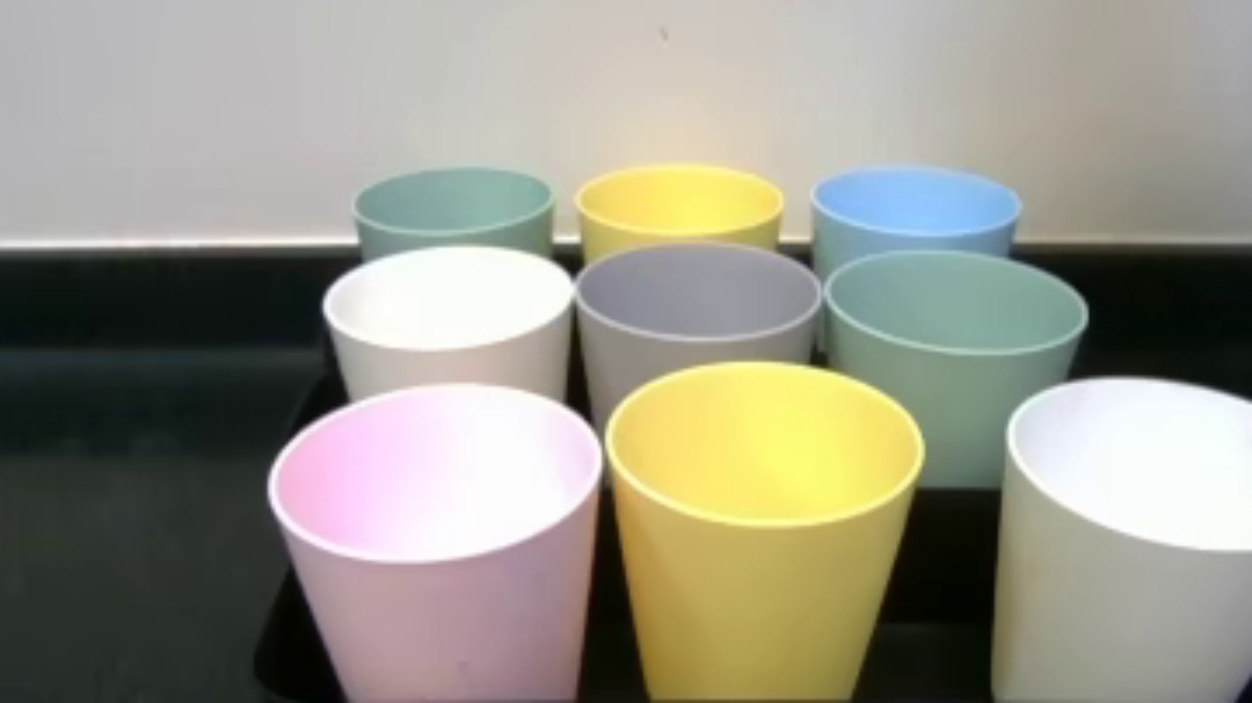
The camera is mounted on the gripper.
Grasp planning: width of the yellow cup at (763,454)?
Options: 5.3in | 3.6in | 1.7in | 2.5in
2.5in
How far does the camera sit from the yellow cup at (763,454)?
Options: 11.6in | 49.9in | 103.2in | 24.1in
11.6in
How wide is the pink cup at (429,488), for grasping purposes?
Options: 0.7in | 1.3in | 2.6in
2.6in
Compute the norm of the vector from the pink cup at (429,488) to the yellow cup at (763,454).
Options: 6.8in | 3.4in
3.4in
